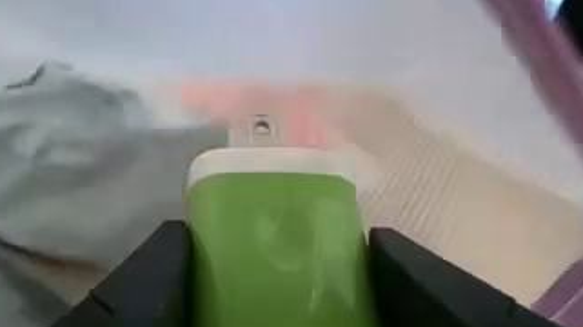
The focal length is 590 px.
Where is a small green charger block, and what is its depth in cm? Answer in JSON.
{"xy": [286, 315], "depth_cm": 8.4}
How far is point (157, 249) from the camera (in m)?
0.092
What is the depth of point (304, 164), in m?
0.098
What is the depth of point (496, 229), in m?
0.264
